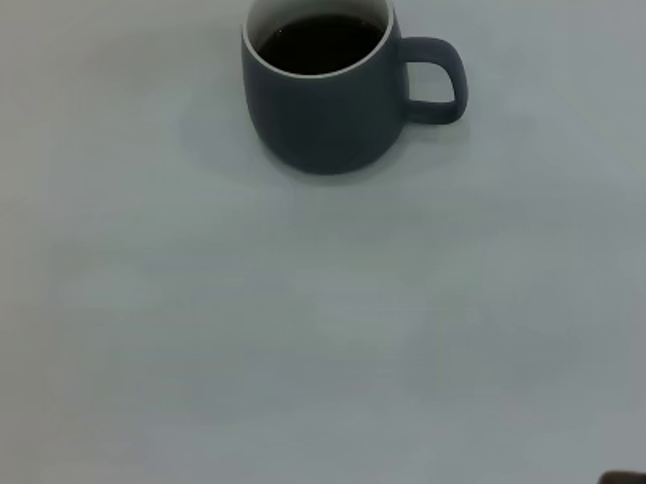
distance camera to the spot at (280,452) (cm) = 47.7
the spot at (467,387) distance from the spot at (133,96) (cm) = 27.6
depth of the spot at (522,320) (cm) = 50.4
